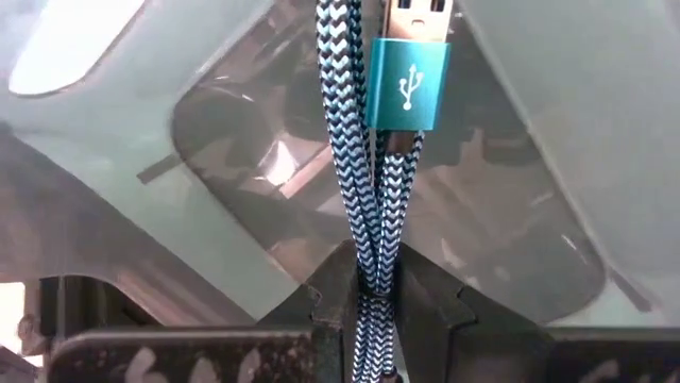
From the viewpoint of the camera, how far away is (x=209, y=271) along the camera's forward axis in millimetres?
175

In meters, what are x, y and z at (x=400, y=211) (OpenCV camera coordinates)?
(0.014, 0.004, 0.087)

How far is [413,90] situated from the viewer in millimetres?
75

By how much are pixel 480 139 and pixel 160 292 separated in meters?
0.169

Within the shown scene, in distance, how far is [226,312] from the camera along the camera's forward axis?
7.24 inches

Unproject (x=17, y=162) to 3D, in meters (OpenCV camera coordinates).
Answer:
(-0.148, -0.015, 0.155)

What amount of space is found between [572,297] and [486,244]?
0.059 meters

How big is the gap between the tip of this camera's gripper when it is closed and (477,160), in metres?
0.063

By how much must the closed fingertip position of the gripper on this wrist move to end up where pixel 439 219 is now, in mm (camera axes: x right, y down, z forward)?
(33, -8, 45)

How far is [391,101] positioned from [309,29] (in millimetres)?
62

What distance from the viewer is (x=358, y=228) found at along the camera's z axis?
86 millimetres

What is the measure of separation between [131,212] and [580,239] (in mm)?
210

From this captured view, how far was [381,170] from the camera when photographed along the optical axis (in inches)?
3.35

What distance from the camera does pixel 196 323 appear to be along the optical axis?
0.619 feet

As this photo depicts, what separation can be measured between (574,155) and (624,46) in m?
0.041

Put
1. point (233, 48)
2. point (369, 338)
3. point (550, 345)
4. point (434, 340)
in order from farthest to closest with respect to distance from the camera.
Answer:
point (233, 48) > point (369, 338) > point (434, 340) > point (550, 345)

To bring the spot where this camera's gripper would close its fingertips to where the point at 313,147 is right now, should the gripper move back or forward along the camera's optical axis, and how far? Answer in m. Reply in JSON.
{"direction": "forward", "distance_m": 0.032}

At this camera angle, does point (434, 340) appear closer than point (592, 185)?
Yes

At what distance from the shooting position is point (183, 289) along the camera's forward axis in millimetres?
177

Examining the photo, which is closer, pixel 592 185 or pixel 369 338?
pixel 369 338

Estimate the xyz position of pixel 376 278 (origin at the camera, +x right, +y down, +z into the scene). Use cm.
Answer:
(0.9, 2.2, 9.1)

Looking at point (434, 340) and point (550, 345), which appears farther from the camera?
point (434, 340)

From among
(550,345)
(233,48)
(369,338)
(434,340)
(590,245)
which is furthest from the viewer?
(590,245)

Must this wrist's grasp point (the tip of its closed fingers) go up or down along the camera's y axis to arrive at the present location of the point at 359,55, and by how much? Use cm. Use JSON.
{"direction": "up", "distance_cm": 5.0}

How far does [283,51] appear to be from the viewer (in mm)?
125

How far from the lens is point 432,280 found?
0.076 metres
